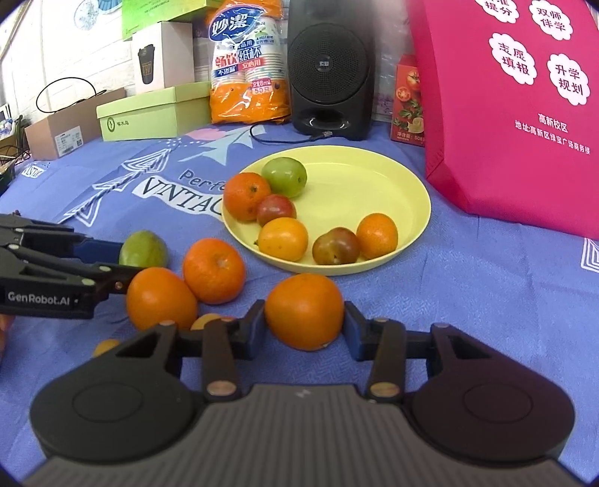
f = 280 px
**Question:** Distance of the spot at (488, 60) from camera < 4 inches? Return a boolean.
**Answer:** false

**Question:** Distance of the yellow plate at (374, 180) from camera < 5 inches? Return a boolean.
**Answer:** false

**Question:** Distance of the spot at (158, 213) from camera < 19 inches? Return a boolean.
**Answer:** true

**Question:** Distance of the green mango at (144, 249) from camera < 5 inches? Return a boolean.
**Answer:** false

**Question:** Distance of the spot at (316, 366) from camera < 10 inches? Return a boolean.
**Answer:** true

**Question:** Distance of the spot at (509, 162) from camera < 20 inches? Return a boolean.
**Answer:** true

